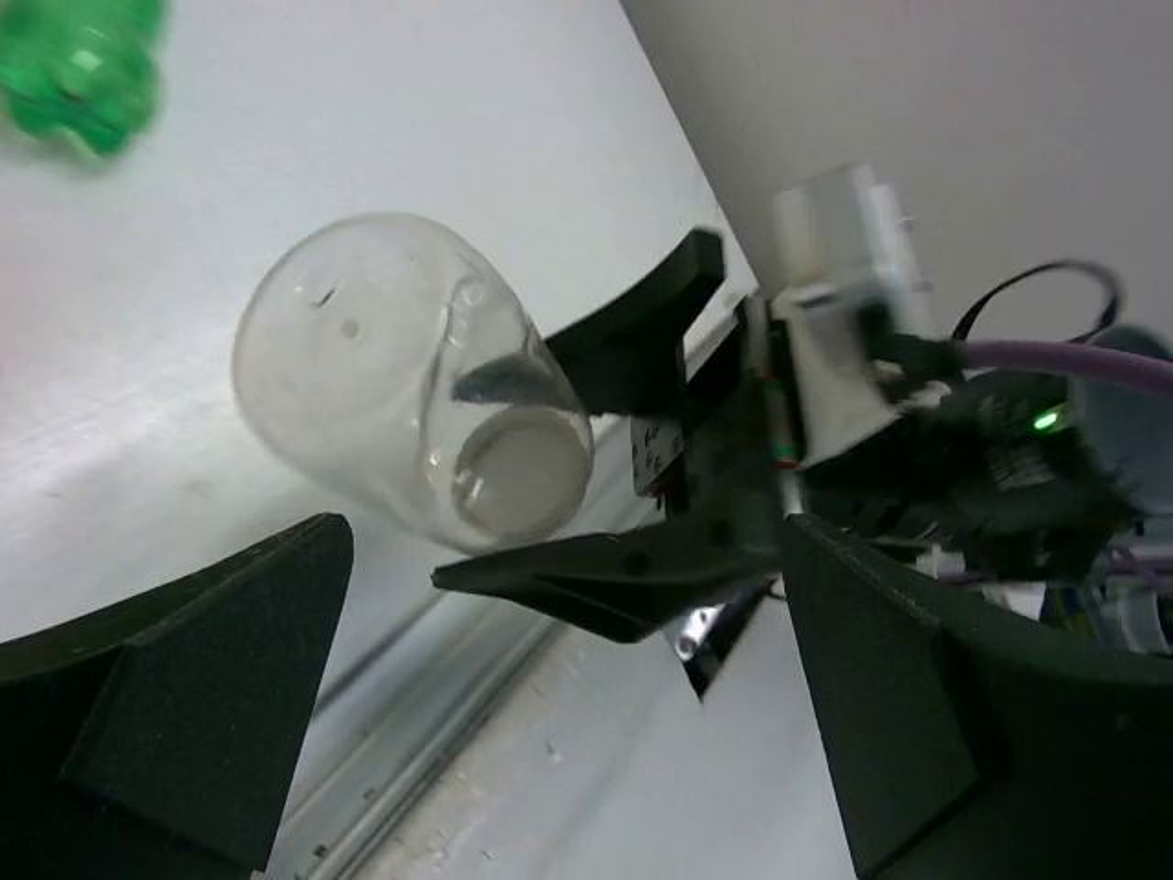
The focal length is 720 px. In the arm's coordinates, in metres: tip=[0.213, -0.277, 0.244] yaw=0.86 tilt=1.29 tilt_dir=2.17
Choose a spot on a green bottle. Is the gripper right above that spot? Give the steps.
Green bottle: at (79, 74)
Where the gripper would land: (210, 606)
Offset right in the image ≈ -0.095 m
Offset up in the image ≈ 0.205 m
Image right, in the arm's axes = (cos(yaw), sin(yaw)) = (cos(0.86), sin(0.86)) = (0.652, 0.758)
Image up, in the arm's axes = (-sin(yaw), cos(yaw)) = (-0.758, 0.652)
Move = offset right × image right + offset up × image up = -0.095 × (0.652, 0.758) + 0.205 × (-0.758, 0.652) = (-0.217, 0.062) m
Goal = tip + move = (0.213, -0.277) + (-0.217, 0.062) = (-0.004, -0.215) m
Distance to move = √((-0.217)² + 0.062²) = 0.226 m
Lined up (within 0.02 m)? 0.226 ≥ 0.02, so no
